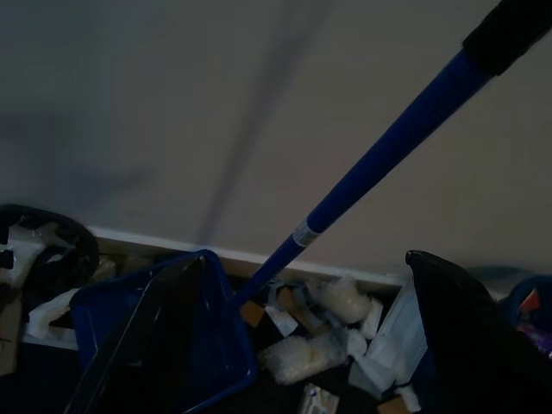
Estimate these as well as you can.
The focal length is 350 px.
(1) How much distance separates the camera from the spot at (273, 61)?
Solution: 290 millimetres.
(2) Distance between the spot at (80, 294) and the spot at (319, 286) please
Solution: 385 millimetres.
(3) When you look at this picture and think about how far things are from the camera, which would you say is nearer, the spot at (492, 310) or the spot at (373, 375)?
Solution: The spot at (492, 310).
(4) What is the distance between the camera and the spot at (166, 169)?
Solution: 409 millimetres.
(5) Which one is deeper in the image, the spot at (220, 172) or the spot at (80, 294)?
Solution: The spot at (80, 294).
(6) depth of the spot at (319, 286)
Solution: 618 millimetres.
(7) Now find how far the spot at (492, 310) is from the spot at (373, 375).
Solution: 605 millimetres.
